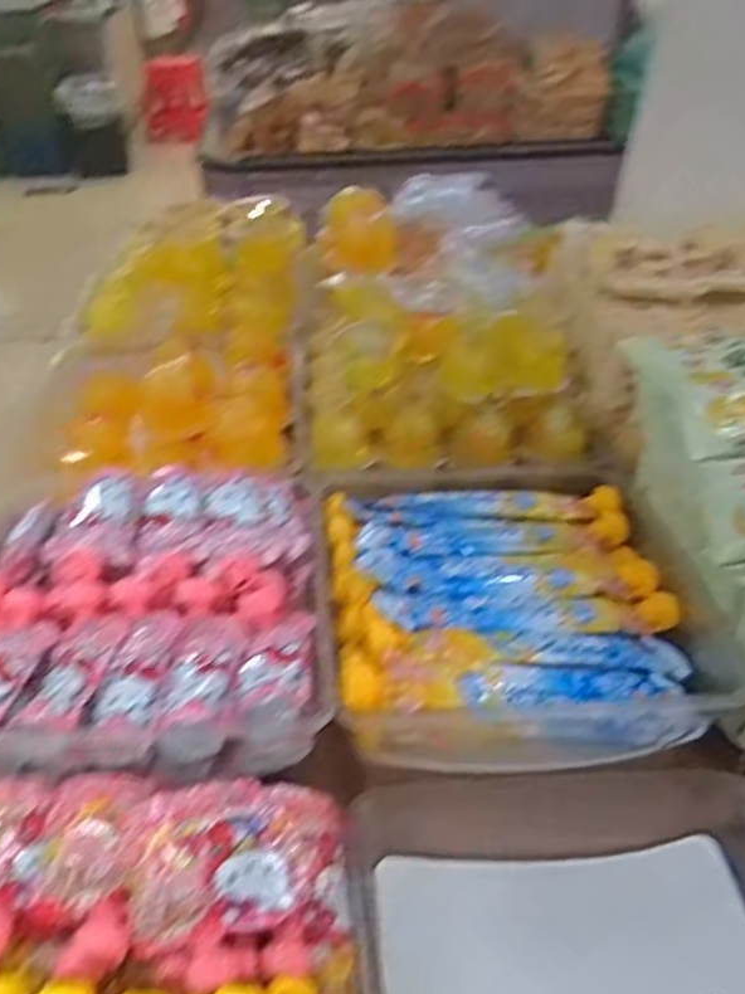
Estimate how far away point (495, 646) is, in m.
0.673
